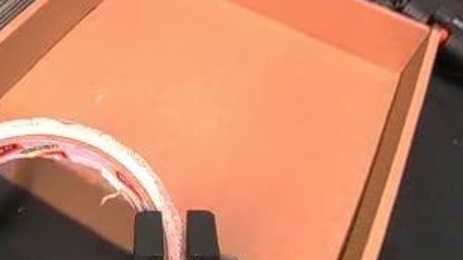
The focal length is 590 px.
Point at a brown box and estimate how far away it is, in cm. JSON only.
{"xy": [267, 90], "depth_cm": 34.6}
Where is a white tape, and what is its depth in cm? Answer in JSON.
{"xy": [48, 139], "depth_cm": 19.7}
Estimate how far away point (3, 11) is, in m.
0.306
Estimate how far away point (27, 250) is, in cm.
25.8
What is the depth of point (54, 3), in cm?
33.0
